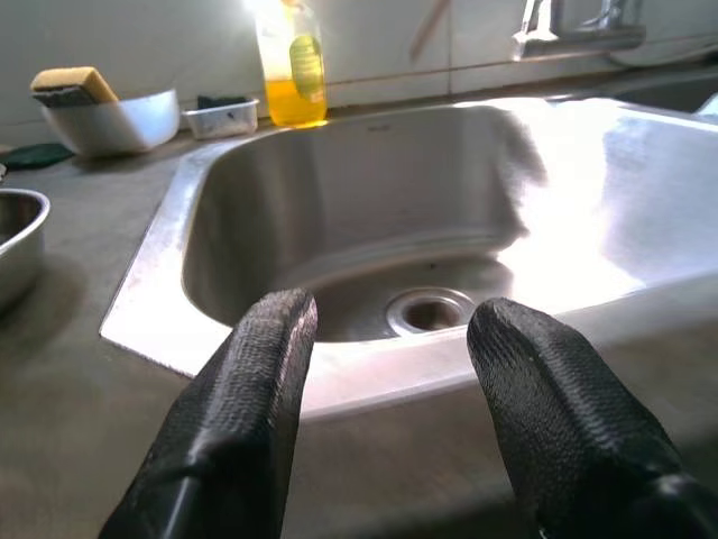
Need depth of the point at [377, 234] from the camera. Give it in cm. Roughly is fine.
61 cm
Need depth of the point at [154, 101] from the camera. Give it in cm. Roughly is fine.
46 cm
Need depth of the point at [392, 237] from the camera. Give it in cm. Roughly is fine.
62 cm
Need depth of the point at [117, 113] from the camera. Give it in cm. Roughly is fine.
44 cm
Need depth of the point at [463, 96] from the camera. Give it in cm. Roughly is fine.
61 cm
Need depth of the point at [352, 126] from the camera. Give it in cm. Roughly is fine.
55 cm
